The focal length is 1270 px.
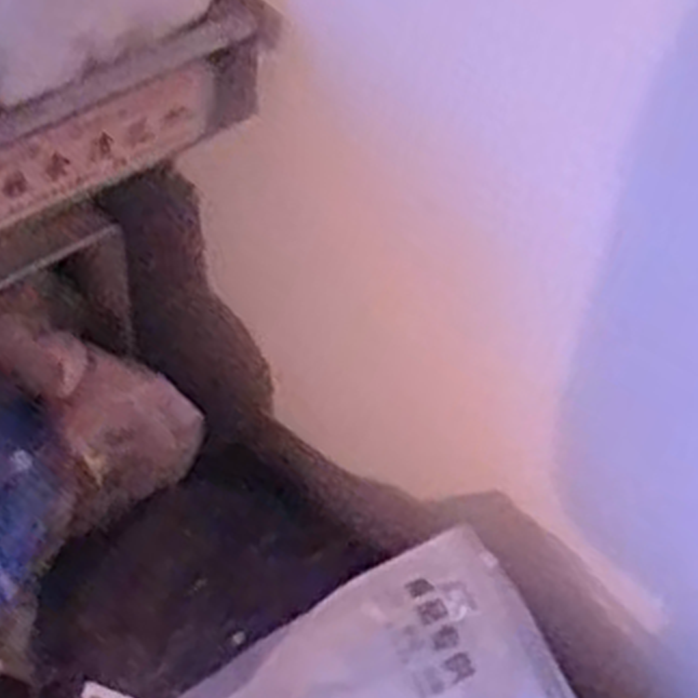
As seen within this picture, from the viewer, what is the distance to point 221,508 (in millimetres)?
911

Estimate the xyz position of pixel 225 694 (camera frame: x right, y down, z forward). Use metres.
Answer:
(-0.070, 0.199, 0.721)

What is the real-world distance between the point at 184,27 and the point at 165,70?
0.03m

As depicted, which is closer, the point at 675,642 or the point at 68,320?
the point at 675,642

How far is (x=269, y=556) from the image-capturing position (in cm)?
89.8

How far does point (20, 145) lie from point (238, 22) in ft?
0.51

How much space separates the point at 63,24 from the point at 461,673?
41.0 cm

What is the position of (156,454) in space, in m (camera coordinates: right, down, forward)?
(-0.137, 0.076, 0.899)

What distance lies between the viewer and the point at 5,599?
0.81m

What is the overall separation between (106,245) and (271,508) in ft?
0.74

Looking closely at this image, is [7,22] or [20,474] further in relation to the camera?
[20,474]

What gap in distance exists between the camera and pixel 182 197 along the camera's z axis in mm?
899

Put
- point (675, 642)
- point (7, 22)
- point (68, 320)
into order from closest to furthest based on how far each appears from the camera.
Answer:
1. point (7, 22)
2. point (675, 642)
3. point (68, 320)

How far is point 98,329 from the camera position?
2.914 feet

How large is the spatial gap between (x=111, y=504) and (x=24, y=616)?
98 mm

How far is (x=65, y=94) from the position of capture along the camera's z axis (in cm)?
68.6

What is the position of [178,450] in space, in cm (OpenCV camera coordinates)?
(-12.3, 7.3, 91.0)

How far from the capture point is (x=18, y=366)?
848 mm

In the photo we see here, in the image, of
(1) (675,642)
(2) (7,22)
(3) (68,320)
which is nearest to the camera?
(2) (7,22)

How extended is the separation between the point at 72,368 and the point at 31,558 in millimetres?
139

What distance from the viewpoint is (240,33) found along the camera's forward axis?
0.75 metres

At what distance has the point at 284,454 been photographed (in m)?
0.95
